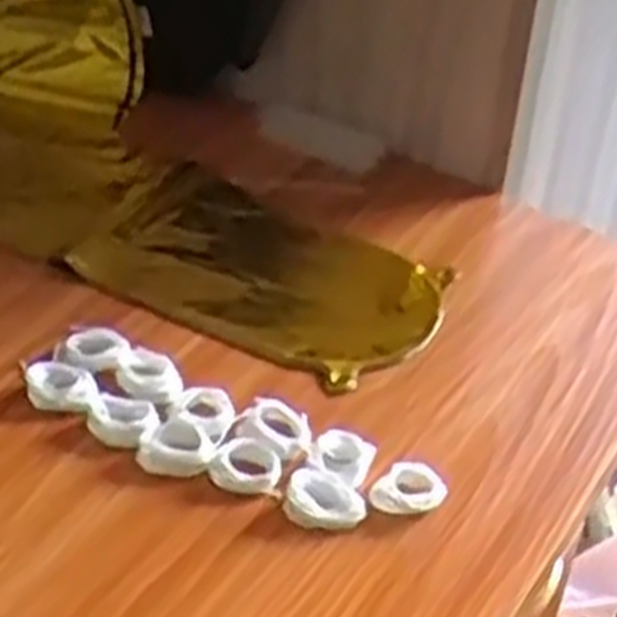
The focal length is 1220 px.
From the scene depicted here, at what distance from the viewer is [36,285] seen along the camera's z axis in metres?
0.63

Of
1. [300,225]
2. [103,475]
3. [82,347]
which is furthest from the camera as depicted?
[300,225]

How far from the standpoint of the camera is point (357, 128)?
761 mm

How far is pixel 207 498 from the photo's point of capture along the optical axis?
1.727 ft

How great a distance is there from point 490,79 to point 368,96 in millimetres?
78

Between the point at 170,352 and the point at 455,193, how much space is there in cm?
22.7

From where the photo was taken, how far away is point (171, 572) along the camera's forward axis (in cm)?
49.2

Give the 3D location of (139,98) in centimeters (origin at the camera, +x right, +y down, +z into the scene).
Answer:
(-10.8, -13.5, 80.8)

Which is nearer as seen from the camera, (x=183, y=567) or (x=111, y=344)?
(x=183, y=567)

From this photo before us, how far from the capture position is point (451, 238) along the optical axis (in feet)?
2.22

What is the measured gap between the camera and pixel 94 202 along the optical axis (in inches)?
28.46

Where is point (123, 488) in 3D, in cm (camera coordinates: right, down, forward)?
(-8.0, 7.8, 52.7)

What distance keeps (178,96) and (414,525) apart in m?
0.39

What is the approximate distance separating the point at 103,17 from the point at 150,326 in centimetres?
26.4

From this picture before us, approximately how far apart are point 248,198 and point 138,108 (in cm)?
13.1

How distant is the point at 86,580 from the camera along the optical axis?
1.597 feet

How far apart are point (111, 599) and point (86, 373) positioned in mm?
130

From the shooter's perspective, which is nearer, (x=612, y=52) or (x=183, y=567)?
(x=183, y=567)

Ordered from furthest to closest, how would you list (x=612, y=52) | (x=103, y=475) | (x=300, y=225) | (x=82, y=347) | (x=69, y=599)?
1. (x=612, y=52)
2. (x=300, y=225)
3. (x=82, y=347)
4. (x=103, y=475)
5. (x=69, y=599)

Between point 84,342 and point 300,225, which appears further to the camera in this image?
point 300,225

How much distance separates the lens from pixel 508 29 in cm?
69.7

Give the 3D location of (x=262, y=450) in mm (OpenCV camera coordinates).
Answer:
(-21, 63, 540)

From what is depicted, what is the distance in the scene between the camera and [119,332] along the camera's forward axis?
0.60m
